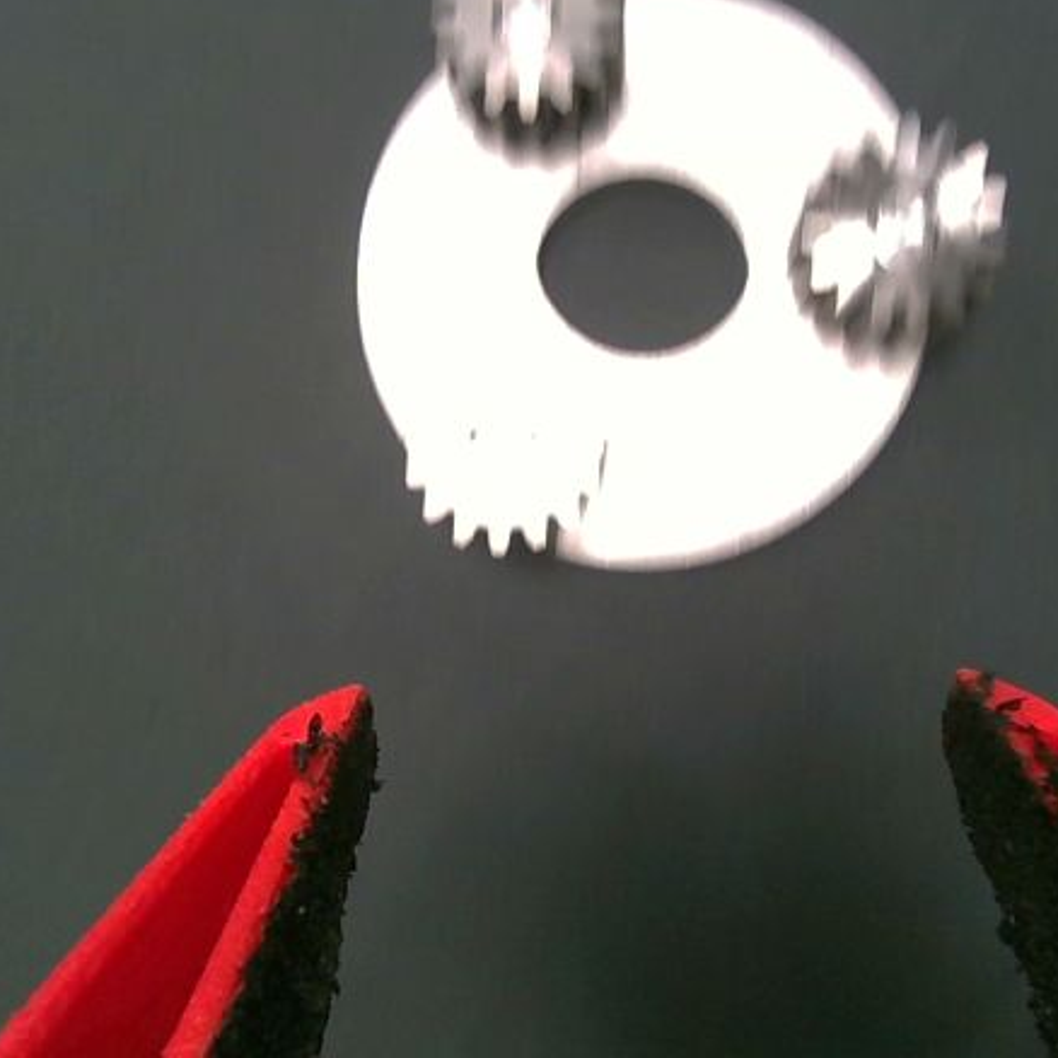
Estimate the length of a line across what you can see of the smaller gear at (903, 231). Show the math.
Real size ≈ 4.1 cm
Edge pixels: (829, 169), (979, 294)
Size in pixels = sqrt((979 - 829)^2 + (294 - 169)^2) = 195 px
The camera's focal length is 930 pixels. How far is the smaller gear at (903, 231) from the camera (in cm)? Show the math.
Depth = focal length * real size / size in pixels = 930 * 4.1 / 195 = 19.6 cm
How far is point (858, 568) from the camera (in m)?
0.217
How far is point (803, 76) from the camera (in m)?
0.225
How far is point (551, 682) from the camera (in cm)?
21.6
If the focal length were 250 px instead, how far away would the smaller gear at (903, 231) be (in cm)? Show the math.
Depth = focal length * real size / size in pixels = 250 * 4.1 / 195 = 5.3 cm
